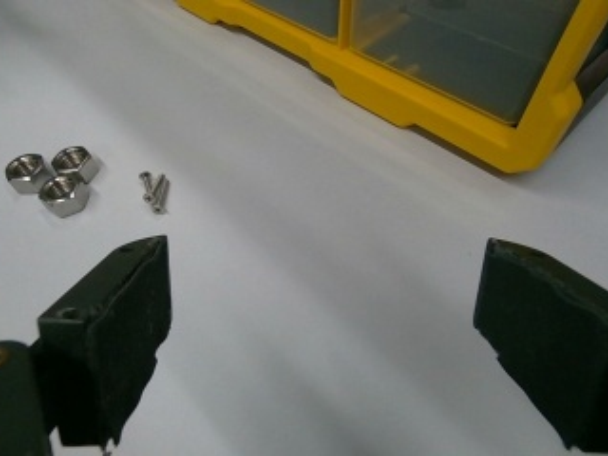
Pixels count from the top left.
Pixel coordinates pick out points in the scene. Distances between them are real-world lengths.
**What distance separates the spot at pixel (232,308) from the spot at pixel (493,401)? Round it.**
4 in

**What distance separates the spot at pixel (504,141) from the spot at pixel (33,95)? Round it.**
12 in

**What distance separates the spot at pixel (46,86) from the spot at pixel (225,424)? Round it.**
11 in

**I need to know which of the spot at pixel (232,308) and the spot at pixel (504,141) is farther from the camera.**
the spot at pixel (504,141)

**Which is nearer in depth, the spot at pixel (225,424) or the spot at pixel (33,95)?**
the spot at pixel (225,424)

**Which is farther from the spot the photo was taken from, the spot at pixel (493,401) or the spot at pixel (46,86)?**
the spot at pixel (46,86)

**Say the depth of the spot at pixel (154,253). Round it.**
3 in

